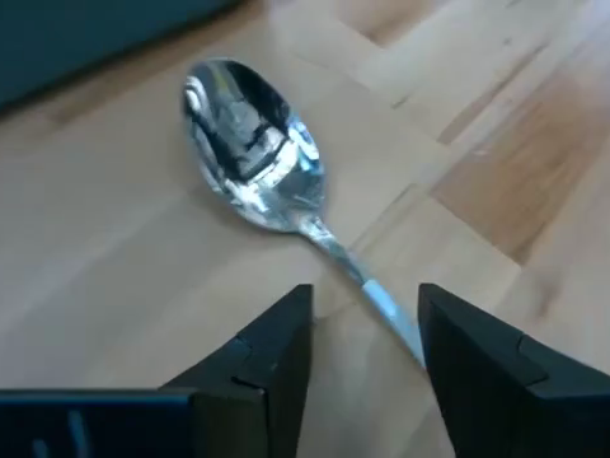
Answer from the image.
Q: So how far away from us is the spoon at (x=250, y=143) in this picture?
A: 113 mm.
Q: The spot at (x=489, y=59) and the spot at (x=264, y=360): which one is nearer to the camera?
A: The spot at (x=264, y=360).
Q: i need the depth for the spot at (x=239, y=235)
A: 119 mm.
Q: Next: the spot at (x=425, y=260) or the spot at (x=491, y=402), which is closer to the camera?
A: The spot at (x=491, y=402).
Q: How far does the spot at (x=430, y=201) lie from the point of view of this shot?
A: 131 mm.
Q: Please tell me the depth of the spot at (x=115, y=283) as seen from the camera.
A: 109 mm.
